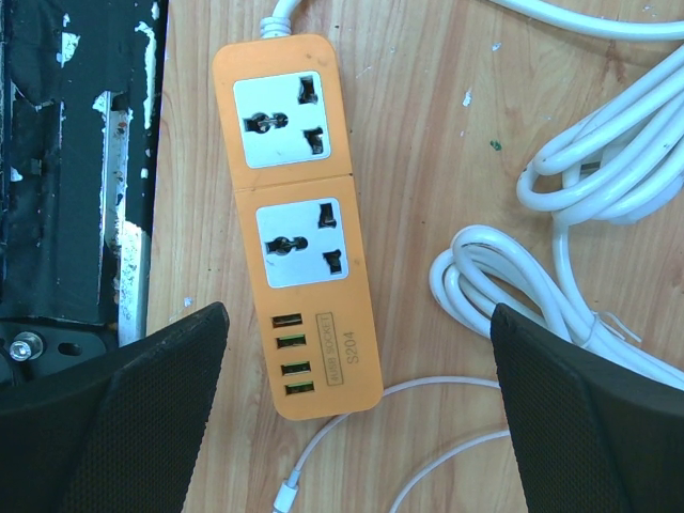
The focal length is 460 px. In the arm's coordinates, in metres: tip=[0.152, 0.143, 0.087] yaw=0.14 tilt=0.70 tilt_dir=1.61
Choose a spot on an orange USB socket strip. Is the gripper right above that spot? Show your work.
Orange USB socket strip: pixel (275, 74)
Going straight down, the gripper lands at: (352, 281)
Error right in the picture ≈ -0.030 m
Error up in the picture ≈ 0.082 m
Picture right, in the arm's axes = (cos(yaw), sin(yaw)) = (cos(0.14), sin(0.14)) = (0.990, 0.140)
Picture up, in the arm's axes = (-sin(yaw), cos(yaw)) = (-0.140, 0.990)
Move = error right * picture right + error up * picture up = -0.030 * (0.990, 0.140) + 0.082 * (-0.140, 0.990) = (-0.041, 0.077) m
New position = tip + move = (0.152, 0.143) + (-0.041, 0.077) = (0.111, 0.220) m
Length of the move = sqrt((-0.041)^2 + 0.077^2) = 0.087 m
Lined up (within 0.02 m)? 0.087 >= 0.02, so no
